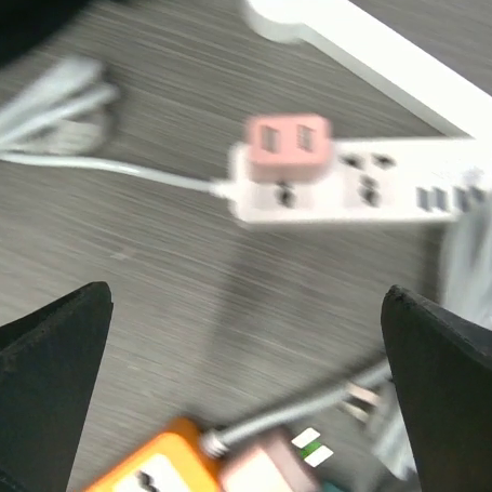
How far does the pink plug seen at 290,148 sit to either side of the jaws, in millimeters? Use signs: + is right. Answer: 23
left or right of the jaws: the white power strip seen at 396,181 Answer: right
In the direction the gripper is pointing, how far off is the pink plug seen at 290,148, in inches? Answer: 4.0
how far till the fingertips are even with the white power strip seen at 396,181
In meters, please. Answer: 0.121
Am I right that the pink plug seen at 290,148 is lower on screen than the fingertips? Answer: no
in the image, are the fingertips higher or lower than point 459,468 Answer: higher
